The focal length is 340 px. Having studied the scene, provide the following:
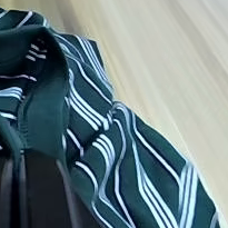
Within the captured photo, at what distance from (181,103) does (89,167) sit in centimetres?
19.8

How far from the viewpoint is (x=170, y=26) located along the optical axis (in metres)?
0.457

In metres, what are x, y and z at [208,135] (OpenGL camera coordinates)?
(0.081, -0.020, -0.340)

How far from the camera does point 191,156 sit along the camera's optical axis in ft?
1.000

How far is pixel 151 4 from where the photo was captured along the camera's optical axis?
1.543 feet

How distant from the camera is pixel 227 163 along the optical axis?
0.326 m

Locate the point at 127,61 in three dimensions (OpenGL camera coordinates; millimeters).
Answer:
(12, 51, -351)

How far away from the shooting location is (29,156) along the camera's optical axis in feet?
0.282

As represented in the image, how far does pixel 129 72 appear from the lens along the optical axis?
33.9 cm

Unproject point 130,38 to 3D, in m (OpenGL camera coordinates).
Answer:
(0.016, 0.081, -0.385)

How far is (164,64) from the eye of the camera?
0.384 meters

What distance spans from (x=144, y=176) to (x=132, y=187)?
0.014 m

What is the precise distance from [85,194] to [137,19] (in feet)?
0.981

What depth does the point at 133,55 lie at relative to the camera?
36.6cm

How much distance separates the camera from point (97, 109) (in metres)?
0.207
